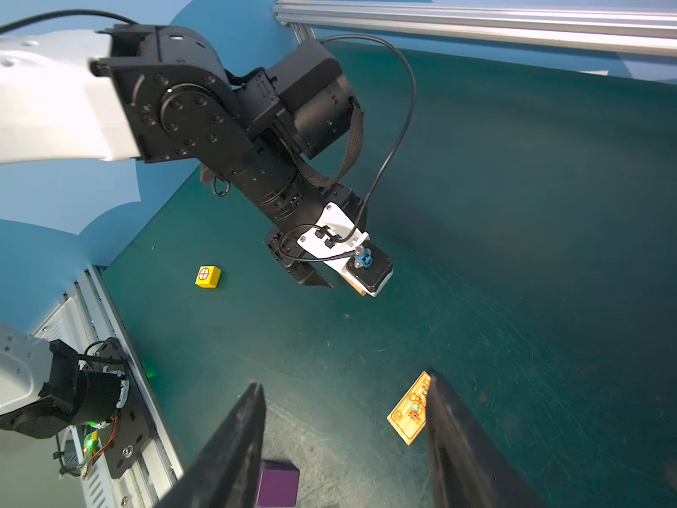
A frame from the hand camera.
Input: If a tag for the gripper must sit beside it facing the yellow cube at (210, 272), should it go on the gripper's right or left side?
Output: Left
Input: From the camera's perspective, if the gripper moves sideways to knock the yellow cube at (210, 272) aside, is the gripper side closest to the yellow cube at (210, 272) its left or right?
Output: Left
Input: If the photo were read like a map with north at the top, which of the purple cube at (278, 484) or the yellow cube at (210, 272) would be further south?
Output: The purple cube
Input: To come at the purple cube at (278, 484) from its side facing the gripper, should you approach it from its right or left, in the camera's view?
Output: Right
